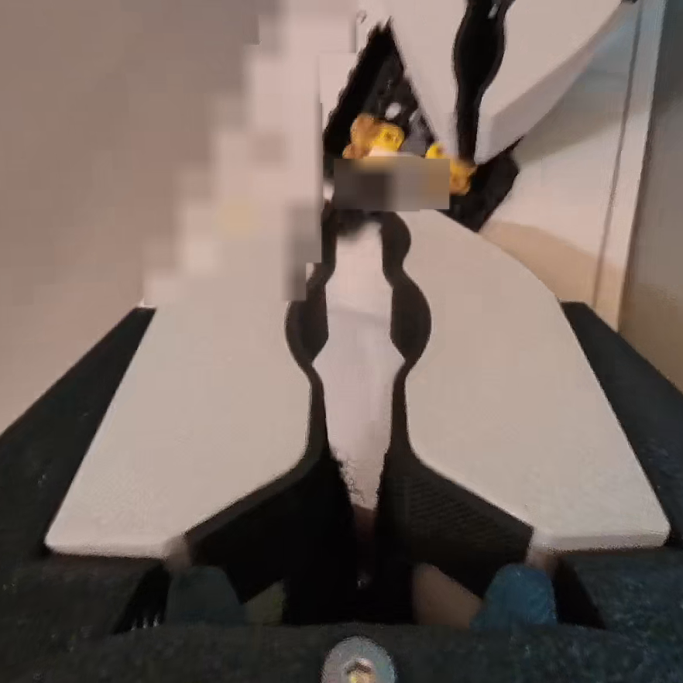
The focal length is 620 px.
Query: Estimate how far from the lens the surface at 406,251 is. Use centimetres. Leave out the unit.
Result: 10.6
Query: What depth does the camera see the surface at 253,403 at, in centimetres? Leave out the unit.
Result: 8.2
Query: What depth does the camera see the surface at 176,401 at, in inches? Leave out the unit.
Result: 3.3
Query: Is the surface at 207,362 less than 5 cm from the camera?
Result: nope
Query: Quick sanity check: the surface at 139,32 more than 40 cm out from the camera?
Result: nope
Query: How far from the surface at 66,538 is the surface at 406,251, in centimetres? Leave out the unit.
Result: 6.5
